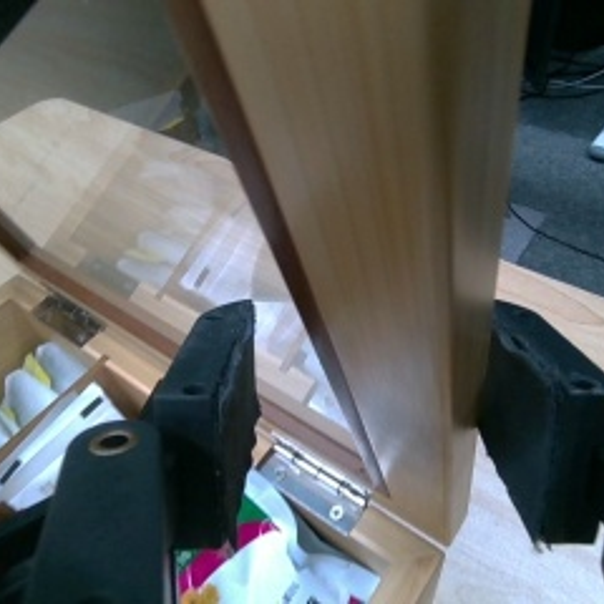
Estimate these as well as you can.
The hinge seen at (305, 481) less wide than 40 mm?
yep
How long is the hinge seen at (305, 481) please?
approximately 3.7 cm
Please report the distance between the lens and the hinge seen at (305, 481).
approximately 18.3 cm
